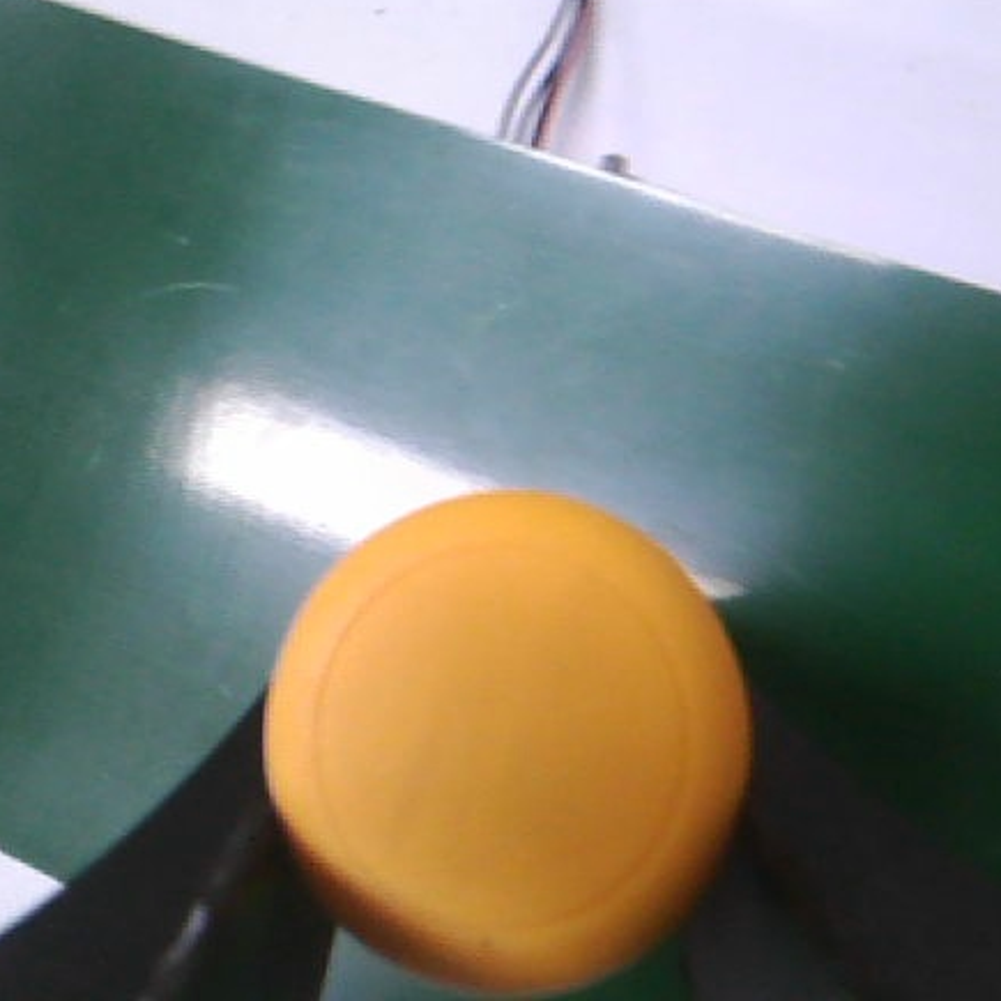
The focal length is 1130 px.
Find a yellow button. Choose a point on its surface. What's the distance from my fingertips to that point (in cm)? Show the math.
Where the fingertips would meet: pixel (517, 733), depth ≈ 11.7 cm
Yellow button: pixel (507, 732), depth ≈ 7.8 cm
Forward = object depth − fingertip depth = 7.8 − 11.7 = -3.9 cm
Right of the fingertips ≈ -0.2 cm
Down from the fingertips ≈ -1.0 cm
Distance = √(forward² + right² + down²) = √((-3.9)² + (-0.2)² + (-1.0)²) = 4.0 cm
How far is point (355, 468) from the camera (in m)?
0.20
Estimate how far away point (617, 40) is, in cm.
28.1
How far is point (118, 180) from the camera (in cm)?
21.7
